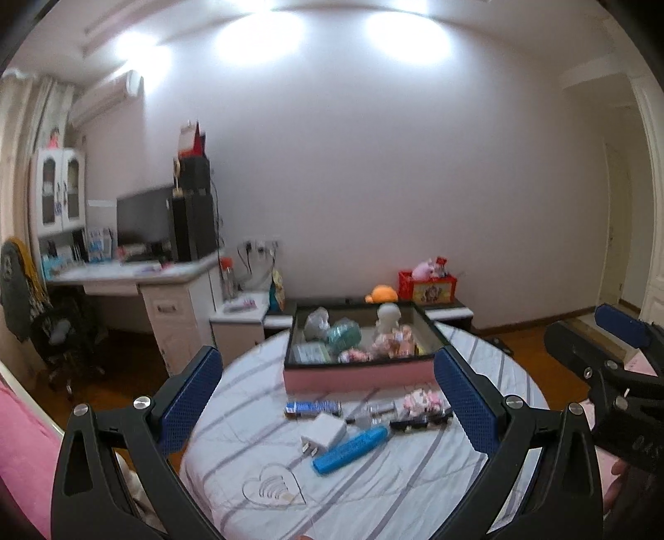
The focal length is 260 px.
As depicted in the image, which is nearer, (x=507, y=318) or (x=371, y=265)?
(x=371, y=265)

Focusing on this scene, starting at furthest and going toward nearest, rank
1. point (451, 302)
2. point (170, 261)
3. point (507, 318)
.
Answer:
point (507, 318) > point (451, 302) > point (170, 261)

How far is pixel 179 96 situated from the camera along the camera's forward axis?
1243 mm

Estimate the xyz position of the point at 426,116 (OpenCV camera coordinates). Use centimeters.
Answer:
(64.5, -100.2, 132.3)

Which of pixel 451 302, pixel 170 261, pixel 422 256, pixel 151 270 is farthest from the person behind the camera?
pixel 422 256

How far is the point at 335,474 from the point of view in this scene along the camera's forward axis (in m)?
0.220

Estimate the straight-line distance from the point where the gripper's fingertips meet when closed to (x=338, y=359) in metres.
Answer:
0.336

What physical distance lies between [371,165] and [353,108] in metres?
0.387

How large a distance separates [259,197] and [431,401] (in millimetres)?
1410

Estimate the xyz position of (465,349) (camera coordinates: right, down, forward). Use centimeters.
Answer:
(27.9, 15.2, 44.0)

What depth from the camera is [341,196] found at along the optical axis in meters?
1.452

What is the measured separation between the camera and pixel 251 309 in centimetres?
133.0

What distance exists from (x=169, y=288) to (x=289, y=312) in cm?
65.5

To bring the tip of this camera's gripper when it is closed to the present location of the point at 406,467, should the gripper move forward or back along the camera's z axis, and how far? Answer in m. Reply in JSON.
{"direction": "forward", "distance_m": 0.090}

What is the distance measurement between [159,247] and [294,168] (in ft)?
3.261

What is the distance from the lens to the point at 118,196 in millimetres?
1405

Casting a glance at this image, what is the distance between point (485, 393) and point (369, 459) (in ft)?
0.810

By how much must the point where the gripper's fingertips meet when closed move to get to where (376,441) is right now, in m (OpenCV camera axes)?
(0.062, 0.170, 0.128)

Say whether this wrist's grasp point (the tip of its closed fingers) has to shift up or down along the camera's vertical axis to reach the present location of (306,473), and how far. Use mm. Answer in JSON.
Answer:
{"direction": "down", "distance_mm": 188}

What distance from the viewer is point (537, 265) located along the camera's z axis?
158.4 cm

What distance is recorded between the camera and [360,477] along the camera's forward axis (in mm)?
214

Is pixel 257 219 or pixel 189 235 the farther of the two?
pixel 257 219

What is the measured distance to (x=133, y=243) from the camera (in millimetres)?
1328

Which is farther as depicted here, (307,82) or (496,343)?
(496,343)

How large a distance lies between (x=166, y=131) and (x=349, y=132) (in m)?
1.246

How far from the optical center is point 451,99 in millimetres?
1281

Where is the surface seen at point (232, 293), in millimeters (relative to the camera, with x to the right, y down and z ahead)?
(-556, 123, 1461)
